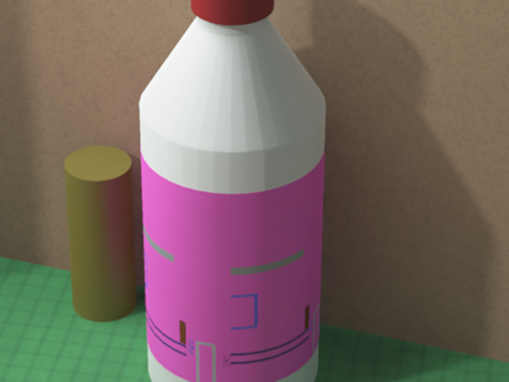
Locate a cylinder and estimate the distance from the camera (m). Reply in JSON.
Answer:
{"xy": [101, 232], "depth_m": 0.745}

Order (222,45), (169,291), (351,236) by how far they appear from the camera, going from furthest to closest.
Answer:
(351,236), (169,291), (222,45)

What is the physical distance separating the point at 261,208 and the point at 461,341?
13.1cm

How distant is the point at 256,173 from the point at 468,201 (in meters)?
0.10

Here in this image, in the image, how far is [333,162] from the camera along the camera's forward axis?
28.55 inches

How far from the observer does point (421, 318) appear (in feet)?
2.46

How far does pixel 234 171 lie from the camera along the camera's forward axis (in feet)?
2.15

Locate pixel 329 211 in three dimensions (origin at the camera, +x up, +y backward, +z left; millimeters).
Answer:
(-8, -738, -30)

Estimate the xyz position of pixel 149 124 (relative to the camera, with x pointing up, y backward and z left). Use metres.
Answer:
(0.024, -0.666, 0.038)

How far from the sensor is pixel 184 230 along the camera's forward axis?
0.67 metres

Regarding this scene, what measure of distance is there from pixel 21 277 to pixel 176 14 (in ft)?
0.50

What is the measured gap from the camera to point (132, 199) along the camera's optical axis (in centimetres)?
75.1

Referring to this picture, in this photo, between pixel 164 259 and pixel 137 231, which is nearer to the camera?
pixel 164 259

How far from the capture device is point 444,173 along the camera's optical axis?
2.332 ft

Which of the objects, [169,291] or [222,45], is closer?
[222,45]

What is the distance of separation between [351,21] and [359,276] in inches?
4.57

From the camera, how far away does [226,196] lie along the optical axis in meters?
0.66

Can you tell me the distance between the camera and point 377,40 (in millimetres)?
690
